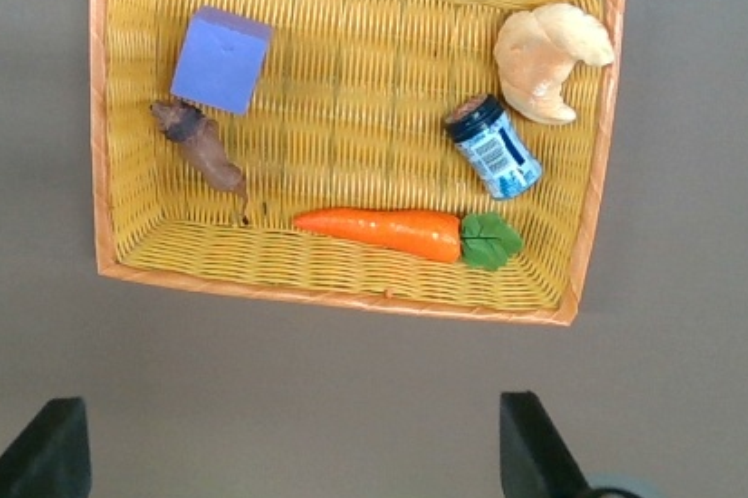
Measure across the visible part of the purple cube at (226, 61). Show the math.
True size ≈ 5.7 cm
Edge pixels: (184, 47), (257, 72)
Apparent size = sqrt((257 - 184)^2 + (72 - 47)^2) = 77 px
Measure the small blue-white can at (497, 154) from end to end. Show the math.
True size ≈ 8.4 cm
Edge pixels: (466, 104), (521, 193)
Apparent size = sqrt((521 - 466)^2 + (193 - 104)^2) = 105 px
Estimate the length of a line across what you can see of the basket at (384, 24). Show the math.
True size ≈ 39.3 cm
Edge pixels: (93, 96), (606, 149)
Apparent size = sqrt((606 - 93)^2 + (149 - 96)^2) = 516 px
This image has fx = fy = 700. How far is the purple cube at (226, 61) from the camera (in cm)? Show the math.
Distance from the camera = focal length * true size / apparent size = 700 * 5.7 / 77 = 51.8 cm
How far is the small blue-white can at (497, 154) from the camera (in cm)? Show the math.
Distance from the camera = focal length * true size / apparent size = 700 * 8.4 / 105 = 56.0 cm
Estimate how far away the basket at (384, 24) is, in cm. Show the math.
Distance from the camera = focal length * true size / apparent size = 700 * 39.3 / 516 = 53.3 cm
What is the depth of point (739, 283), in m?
0.621
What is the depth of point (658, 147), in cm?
59.6
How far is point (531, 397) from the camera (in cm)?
14.2
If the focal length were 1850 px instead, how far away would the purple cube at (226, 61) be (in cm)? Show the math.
Distance from the camera = focal length * true size / apparent size = 1850 * 5.7 / 77 = 136.9 cm
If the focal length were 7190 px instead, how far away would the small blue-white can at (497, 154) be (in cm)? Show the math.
Distance from the camera = focal length * true size / apparent size = 7190 * 8.4 / 105 = 575.2 cm
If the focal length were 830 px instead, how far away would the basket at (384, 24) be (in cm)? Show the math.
Distance from the camera = focal length * true size / apparent size = 830 * 39.3 / 516 = 63.2 cm
